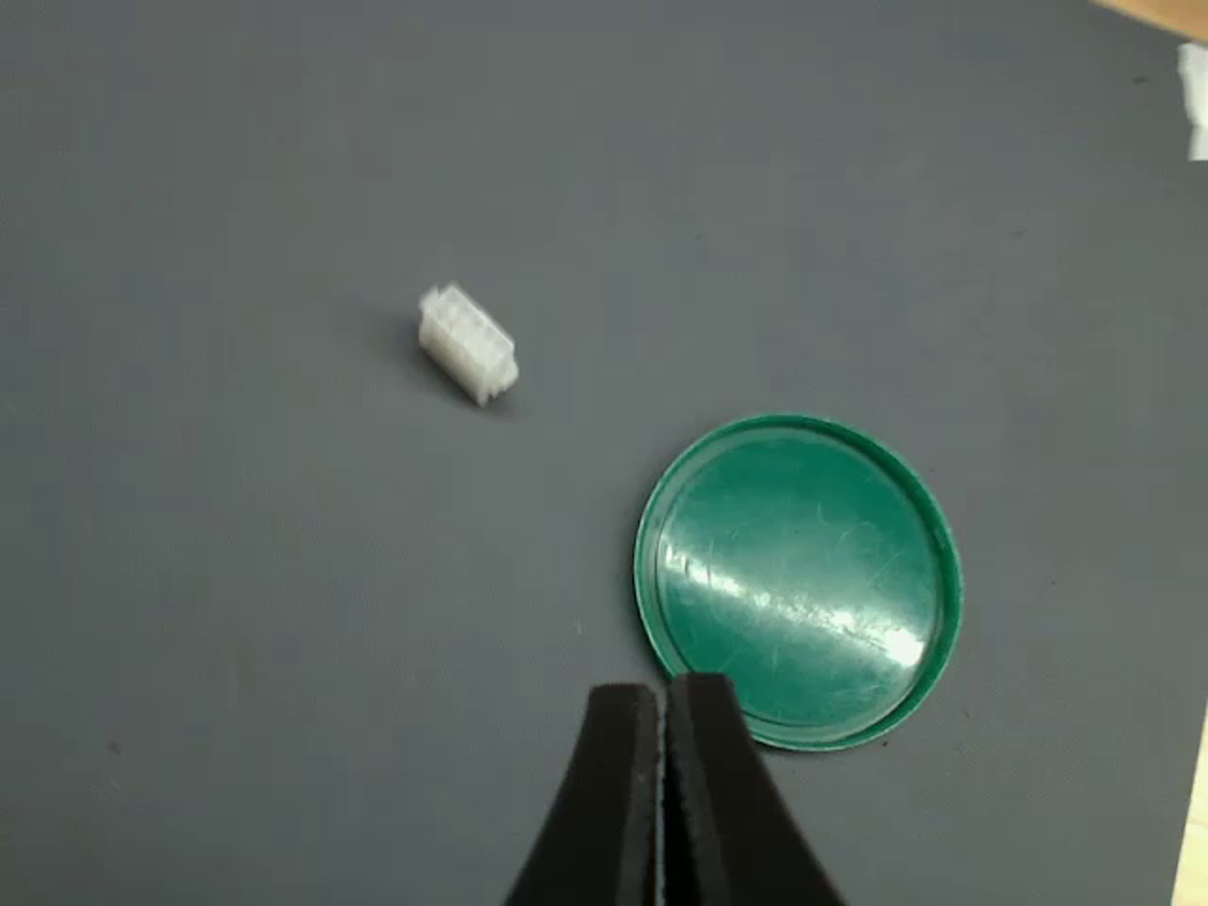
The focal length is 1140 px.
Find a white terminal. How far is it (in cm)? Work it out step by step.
Pixel: (465, 342)
Endpoints: (421, 297), (510, 387)
Span in the image = √((510 - 421)² + (387 - 297)²) = 127 px
Physical span ≈ 3.1 cm
Distance from the camera = focal length · physical span / span in the image = 1140 · 3.1 / 127 = 27.8 cm
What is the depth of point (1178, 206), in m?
0.350
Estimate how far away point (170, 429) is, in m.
0.288
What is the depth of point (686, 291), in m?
0.319
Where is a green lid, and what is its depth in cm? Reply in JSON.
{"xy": [799, 576], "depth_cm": 29.6}
